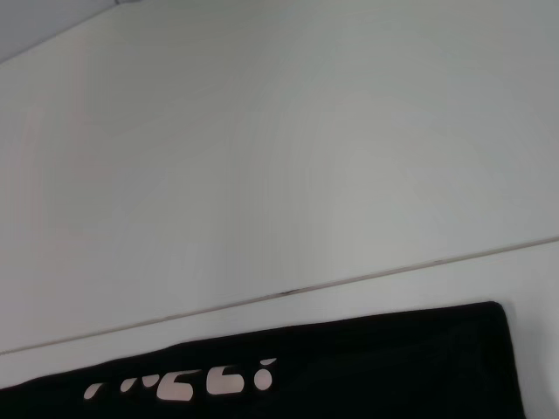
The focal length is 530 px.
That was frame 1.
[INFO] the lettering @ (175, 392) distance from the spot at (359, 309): 5.9 inches
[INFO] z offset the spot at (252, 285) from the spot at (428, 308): 3.0 inches
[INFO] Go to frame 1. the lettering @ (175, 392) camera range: 15.5 inches
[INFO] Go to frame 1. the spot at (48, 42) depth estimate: 36.2 inches
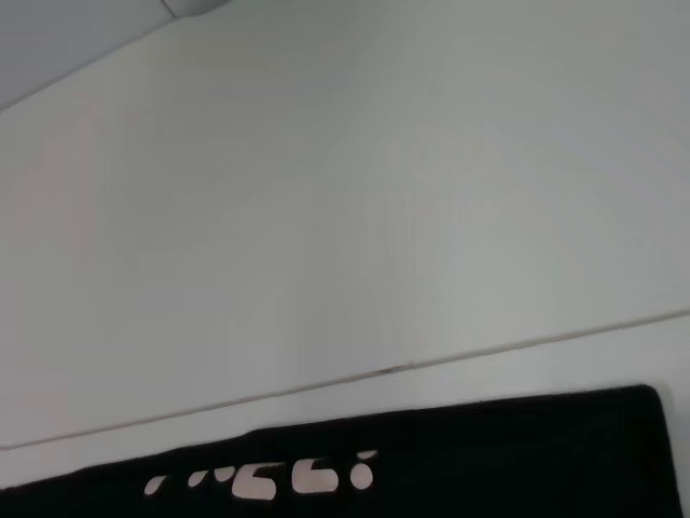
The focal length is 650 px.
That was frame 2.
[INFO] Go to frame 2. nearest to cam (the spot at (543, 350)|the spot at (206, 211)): the spot at (543, 350)
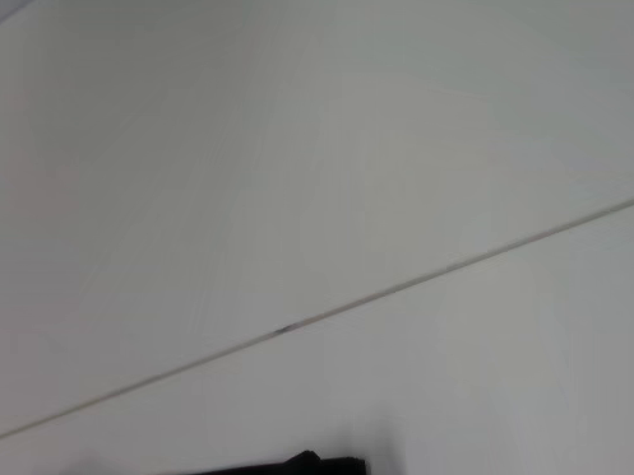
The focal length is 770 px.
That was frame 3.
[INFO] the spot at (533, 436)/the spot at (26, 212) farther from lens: the spot at (26, 212)
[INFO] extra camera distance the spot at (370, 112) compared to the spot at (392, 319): 3.6 inches
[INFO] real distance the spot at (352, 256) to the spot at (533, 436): 6.3 inches
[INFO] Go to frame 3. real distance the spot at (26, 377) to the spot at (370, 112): 13.2 inches
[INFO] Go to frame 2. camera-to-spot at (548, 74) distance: 19.3 inches
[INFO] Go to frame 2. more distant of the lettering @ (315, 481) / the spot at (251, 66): the spot at (251, 66)
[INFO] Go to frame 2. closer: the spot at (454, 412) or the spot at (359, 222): the spot at (454, 412)
